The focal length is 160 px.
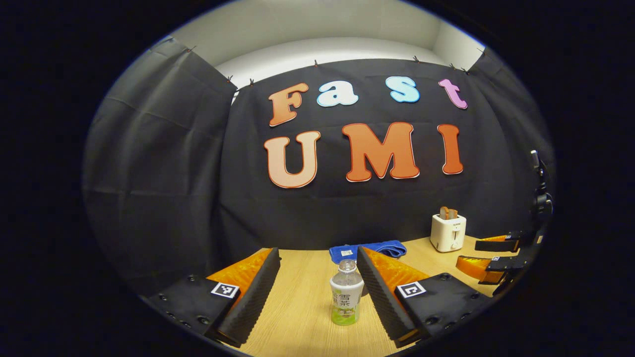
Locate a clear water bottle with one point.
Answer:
(346,294)

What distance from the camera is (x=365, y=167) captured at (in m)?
0.697

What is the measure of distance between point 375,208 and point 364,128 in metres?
0.433

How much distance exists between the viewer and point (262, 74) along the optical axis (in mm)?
999

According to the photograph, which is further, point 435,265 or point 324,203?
point 324,203

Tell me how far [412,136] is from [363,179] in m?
0.352

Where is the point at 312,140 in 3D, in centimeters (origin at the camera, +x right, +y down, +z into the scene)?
(-2.1, -22.9, 75.7)

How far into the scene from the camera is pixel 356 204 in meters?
0.699

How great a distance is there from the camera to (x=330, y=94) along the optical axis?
2.555ft

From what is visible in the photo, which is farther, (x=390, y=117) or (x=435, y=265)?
(x=390, y=117)

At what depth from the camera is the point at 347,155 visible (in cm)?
71.8

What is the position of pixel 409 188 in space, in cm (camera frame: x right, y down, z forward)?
(42.2, 4.0, 64.0)

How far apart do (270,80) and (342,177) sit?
963 mm

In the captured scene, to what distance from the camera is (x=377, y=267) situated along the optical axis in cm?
10.1

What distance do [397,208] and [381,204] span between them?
8.4 centimetres

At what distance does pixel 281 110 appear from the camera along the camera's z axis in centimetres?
84.5

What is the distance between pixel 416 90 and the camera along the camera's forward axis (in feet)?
2.103

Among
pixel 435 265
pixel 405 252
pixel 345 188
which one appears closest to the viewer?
pixel 435 265
